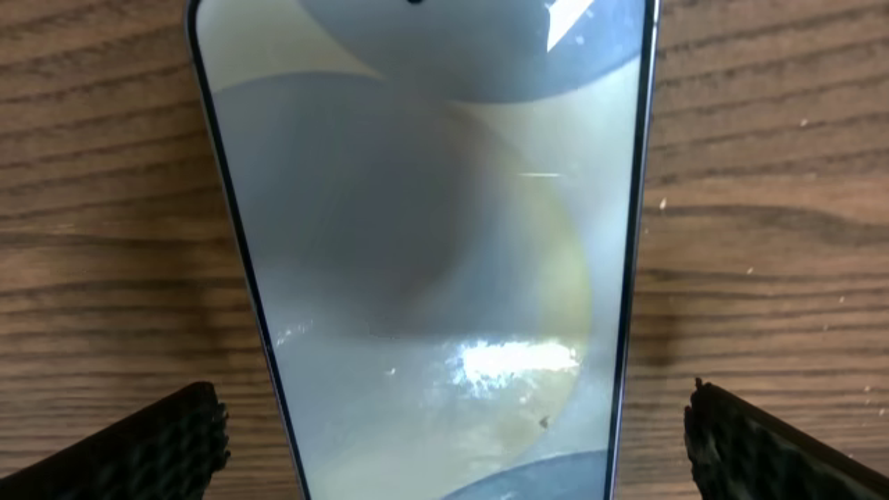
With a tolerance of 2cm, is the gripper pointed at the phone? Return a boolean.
False
